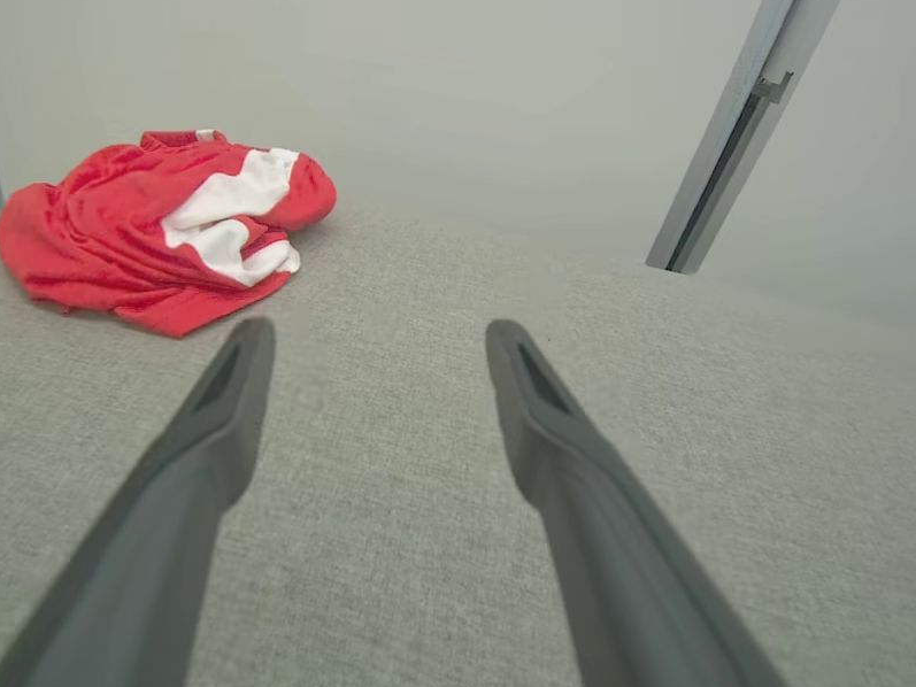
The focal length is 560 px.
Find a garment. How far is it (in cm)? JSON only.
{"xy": [148, 240], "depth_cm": 28.0}
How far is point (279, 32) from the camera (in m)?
0.681
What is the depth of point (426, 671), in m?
0.166
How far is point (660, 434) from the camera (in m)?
0.260
